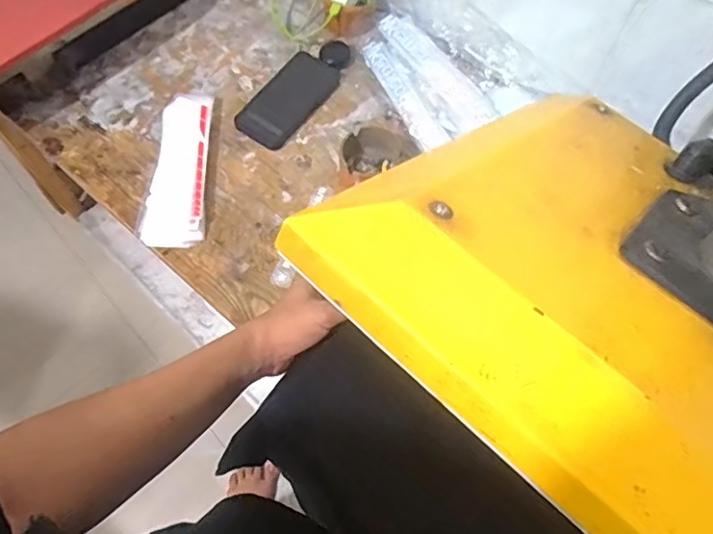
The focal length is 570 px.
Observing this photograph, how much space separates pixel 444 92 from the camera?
0.824 metres

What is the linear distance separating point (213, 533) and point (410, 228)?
46.4 cm

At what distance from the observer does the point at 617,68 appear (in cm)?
71.7

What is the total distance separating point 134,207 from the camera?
0.767m

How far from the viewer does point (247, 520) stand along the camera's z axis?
605 millimetres

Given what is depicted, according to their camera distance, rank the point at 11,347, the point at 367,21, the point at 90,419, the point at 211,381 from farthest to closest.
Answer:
the point at 11,347 → the point at 367,21 → the point at 211,381 → the point at 90,419

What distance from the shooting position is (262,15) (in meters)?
0.943

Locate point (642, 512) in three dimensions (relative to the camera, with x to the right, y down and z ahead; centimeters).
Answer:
(11.7, 10.1, 23.8)

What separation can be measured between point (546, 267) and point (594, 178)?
0.426 ft

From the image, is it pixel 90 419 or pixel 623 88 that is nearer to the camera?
pixel 90 419

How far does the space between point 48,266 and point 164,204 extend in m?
1.150

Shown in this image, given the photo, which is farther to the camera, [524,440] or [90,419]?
[90,419]

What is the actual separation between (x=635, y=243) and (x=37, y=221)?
68.42 inches

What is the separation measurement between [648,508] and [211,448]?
19.52 inches

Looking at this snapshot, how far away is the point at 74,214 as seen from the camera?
1.616 metres

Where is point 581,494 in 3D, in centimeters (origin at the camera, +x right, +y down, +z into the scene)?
(9.5, 9.7, 24.5)

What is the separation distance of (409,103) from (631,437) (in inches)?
25.88

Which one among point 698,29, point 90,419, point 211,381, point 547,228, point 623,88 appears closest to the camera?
point 547,228

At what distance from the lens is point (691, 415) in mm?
255

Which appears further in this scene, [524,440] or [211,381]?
[211,381]

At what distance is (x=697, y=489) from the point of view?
0.786 feet

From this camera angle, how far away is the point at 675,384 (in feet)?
0.869

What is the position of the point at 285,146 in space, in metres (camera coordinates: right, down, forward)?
(-0.104, -0.174, 0.828)
